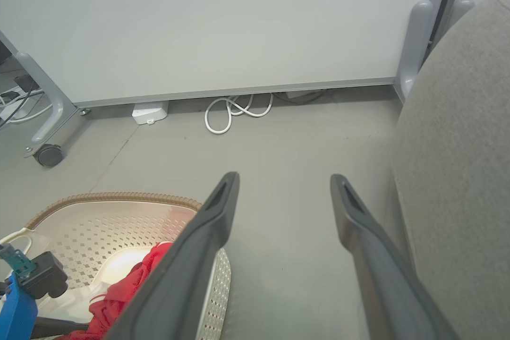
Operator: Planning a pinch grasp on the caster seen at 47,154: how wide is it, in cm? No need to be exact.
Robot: Around 7 cm, I'd say.
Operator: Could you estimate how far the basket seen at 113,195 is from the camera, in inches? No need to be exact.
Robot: Around 13 in.
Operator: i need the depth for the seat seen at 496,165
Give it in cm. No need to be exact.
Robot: 14 cm or so.
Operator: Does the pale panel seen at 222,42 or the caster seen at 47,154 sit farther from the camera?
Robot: The caster.
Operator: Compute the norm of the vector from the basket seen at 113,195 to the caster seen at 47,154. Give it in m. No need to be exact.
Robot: Estimated: 0.50 m.
